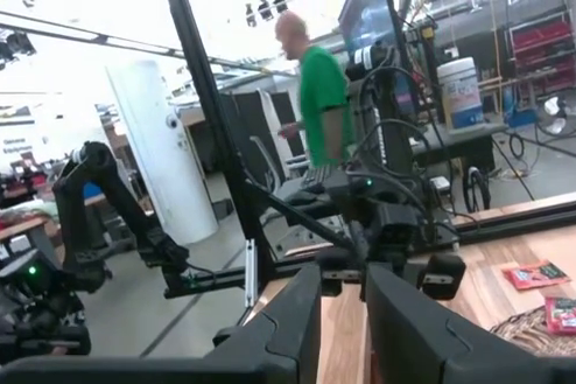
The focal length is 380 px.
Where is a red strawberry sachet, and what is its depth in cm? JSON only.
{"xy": [540, 274], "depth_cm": 58.2}
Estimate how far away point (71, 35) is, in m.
3.542
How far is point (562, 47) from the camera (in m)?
4.472
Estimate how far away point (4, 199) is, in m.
3.610
